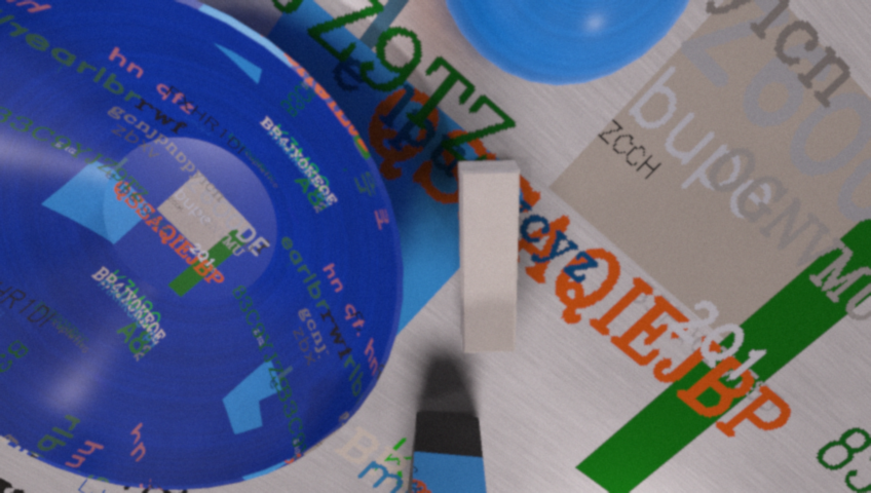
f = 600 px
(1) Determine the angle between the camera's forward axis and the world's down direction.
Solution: 21°
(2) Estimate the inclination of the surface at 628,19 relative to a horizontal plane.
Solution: 37°
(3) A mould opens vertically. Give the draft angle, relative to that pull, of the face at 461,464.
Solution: 0°
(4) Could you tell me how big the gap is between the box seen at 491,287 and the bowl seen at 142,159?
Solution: 1 inch
